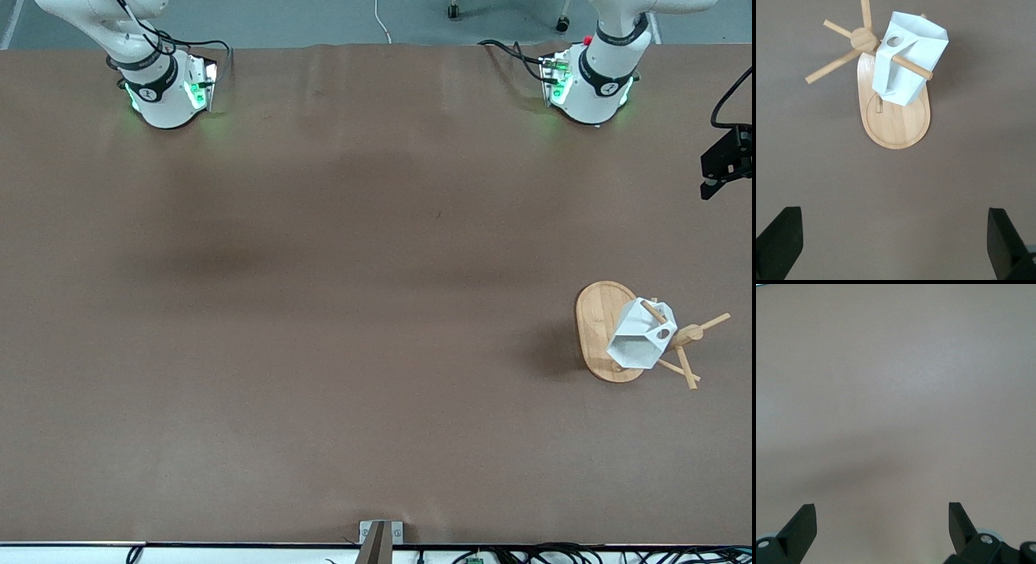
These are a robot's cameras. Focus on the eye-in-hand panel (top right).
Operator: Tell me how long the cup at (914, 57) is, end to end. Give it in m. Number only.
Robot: 0.117
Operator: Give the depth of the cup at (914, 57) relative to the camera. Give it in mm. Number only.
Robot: 382
